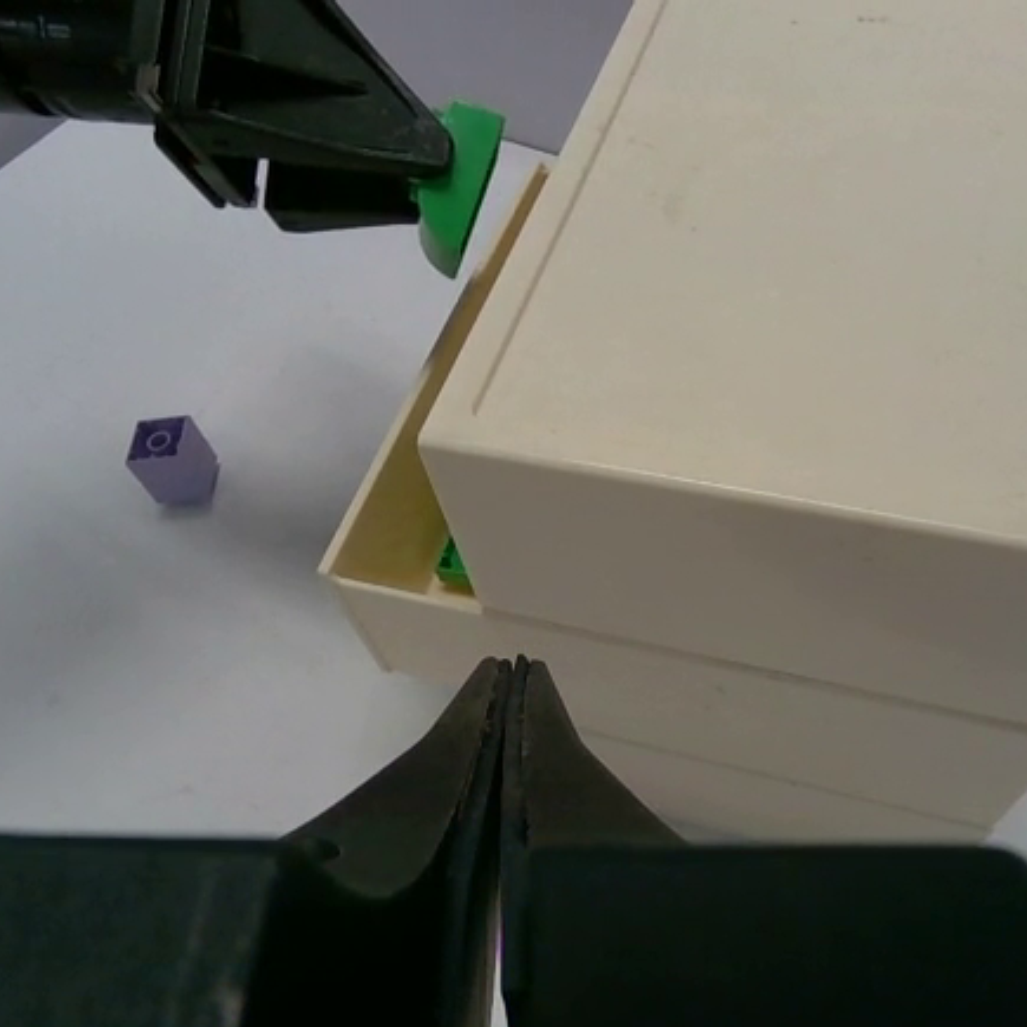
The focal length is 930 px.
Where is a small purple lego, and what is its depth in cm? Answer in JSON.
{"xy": [171, 459], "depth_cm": 50.5}
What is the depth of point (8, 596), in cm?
52.2
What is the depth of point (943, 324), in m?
0.220
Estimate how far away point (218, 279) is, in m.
0.648
